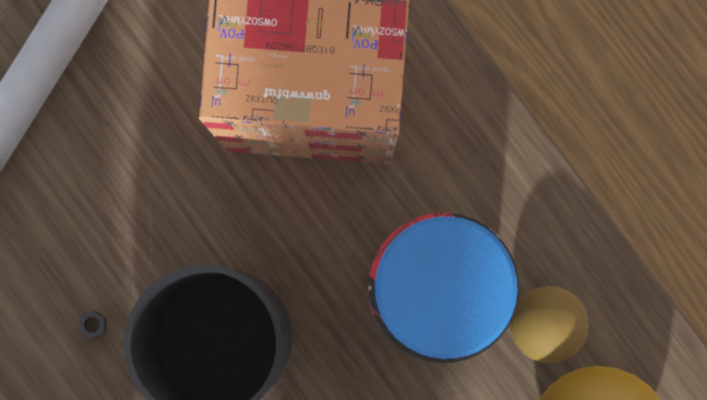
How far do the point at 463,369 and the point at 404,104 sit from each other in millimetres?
144

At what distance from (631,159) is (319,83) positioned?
2.777ft

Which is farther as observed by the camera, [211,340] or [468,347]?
[211,340]

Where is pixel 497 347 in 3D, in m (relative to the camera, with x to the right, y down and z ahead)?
(0.076, 0.078, 0.840)

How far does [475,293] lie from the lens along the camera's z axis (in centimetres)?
69.5

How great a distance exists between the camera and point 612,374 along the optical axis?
0.792 meters

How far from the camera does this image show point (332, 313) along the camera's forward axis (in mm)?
841

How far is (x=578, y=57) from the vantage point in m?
1.497

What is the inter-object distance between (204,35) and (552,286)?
22.9 cm

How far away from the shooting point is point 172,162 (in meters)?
0.846

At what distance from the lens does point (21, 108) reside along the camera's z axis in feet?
2.704

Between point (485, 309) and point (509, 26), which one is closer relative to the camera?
point (485, 309)

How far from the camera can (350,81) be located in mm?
691

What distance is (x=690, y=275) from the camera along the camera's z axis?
4.870ft

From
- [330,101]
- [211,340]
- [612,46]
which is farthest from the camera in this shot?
[612,46]

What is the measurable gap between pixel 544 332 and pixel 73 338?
24.8 cm

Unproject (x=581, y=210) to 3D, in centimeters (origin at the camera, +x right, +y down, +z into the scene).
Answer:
(12.1, 0.6, 84.4)
